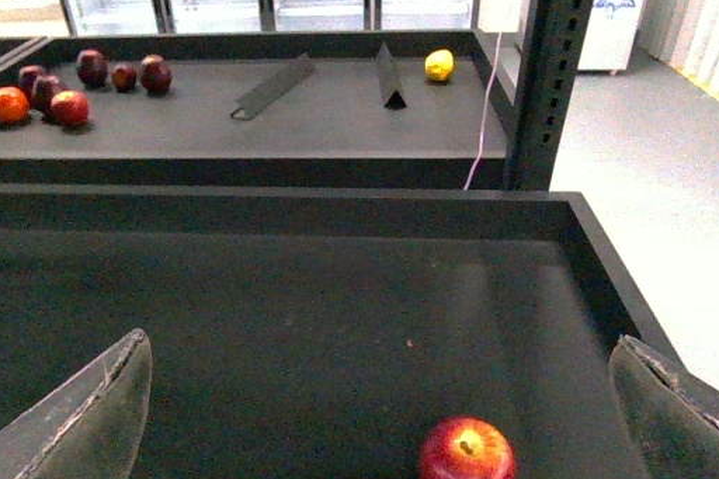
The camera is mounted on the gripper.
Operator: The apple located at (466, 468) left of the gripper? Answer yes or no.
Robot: no
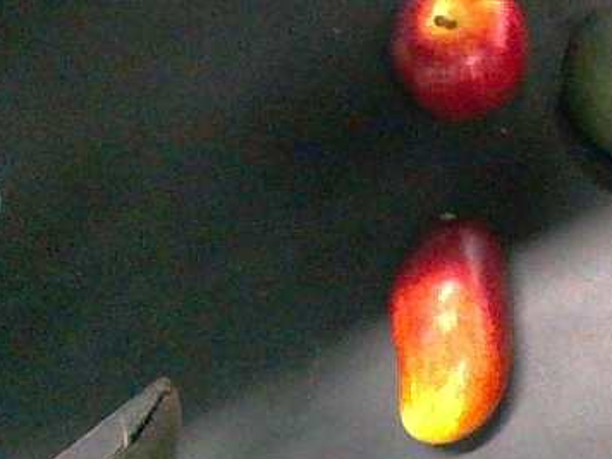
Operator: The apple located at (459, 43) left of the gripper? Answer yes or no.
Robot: no
